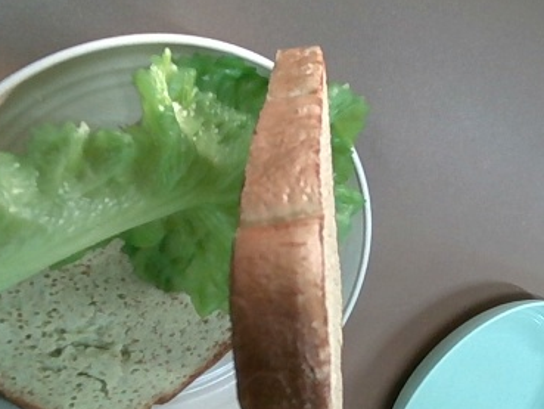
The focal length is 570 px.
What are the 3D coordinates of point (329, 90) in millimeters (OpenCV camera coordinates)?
(24, -47, 241)

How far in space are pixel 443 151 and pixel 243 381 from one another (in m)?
0.257

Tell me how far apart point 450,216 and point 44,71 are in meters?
0.241

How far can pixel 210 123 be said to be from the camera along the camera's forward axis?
0.230m

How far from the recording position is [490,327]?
39.0 cm

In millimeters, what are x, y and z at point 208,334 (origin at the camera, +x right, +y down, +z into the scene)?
(-30, 63, 278)

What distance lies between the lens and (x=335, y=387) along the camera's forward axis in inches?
4.97

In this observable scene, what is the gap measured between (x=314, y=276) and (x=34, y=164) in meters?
0.131

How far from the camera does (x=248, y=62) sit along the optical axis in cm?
23.5

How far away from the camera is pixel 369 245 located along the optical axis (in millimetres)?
303

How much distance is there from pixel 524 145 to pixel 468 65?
0.250 ft

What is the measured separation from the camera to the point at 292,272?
0.102 m

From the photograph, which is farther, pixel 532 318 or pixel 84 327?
pixel 532 318

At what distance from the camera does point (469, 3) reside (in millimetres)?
305

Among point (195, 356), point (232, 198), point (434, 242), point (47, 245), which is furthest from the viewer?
point (434, 242)

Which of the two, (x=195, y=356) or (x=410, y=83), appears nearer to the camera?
(x=195, y=356)

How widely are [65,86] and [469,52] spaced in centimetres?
20.8

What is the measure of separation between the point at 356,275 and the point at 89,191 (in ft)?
0.510

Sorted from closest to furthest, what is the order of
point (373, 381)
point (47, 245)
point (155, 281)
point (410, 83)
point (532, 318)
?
point (47, 245), point (155, 281), point (410, 83), point (373, 381), point (532, 318)

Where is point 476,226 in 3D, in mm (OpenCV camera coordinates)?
(135, 14, 366)

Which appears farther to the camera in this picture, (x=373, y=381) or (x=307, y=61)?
(x=373, y=381)

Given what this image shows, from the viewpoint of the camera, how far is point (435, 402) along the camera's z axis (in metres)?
0.402

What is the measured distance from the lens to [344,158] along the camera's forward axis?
0.879 ft
